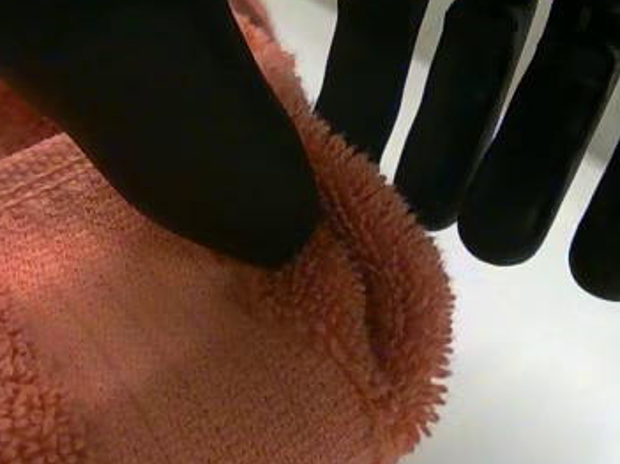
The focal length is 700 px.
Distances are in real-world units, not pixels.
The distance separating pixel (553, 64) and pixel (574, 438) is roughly 24.2 cm.
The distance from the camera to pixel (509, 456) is 30.0 cm.
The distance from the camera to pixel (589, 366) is 37.0 cm.
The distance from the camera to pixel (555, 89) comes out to 13.4 cm.
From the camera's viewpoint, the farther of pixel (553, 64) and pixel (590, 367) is pixel (590, 367).
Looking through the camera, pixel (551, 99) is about 13.4 cm away.
